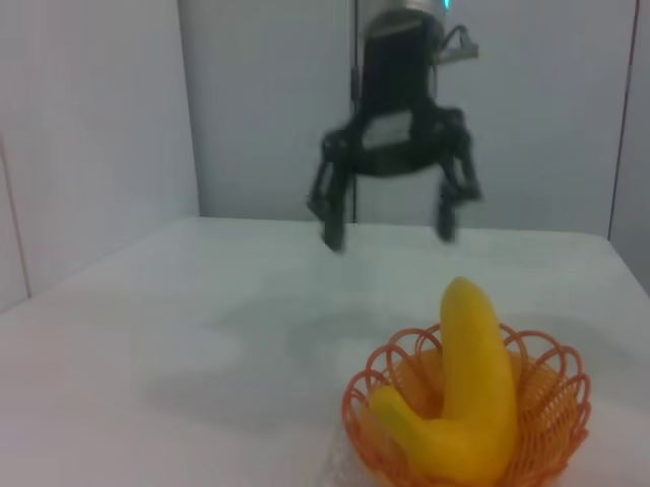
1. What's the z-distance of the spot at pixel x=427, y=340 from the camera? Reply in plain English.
18.0 inches from the camera.
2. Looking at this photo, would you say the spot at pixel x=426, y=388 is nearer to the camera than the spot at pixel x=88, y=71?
Yes
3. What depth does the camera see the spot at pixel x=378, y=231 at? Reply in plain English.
It's 32.6 inches away.
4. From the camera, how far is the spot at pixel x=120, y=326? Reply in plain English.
That's 21.7 inches.
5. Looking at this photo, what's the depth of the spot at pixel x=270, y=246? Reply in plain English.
Somewhere near 30.6 inches.
